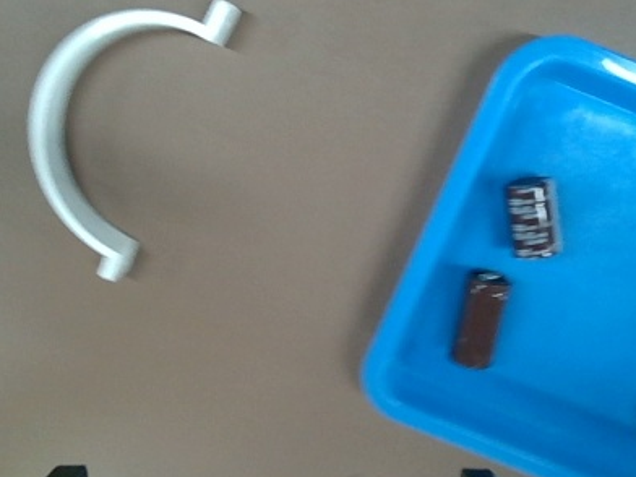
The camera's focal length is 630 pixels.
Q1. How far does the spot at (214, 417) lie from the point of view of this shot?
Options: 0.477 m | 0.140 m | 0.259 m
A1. 0.477 m

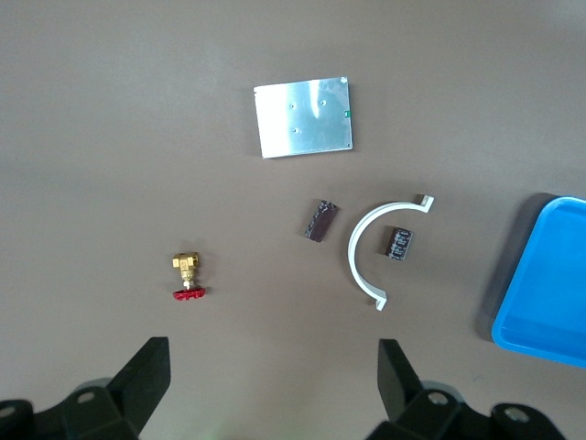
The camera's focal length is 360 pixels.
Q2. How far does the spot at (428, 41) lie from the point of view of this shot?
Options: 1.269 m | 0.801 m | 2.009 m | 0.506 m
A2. 0.506 m

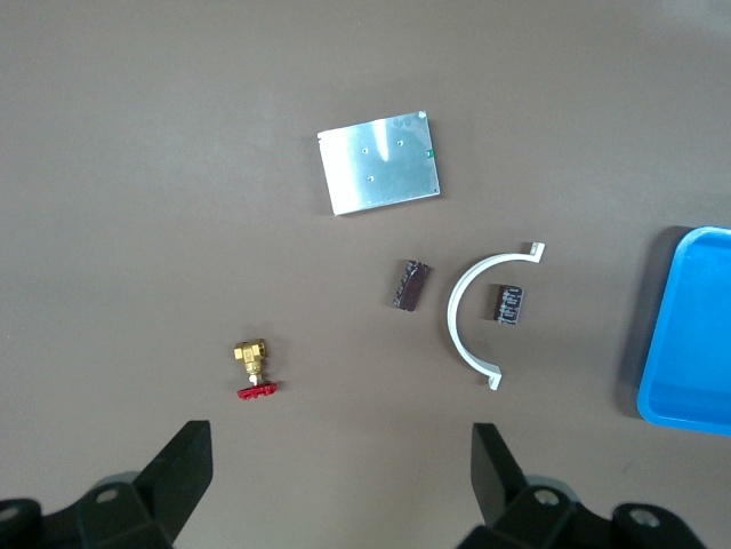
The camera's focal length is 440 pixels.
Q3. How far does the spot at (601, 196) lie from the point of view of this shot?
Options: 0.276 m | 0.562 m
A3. 0.562 m

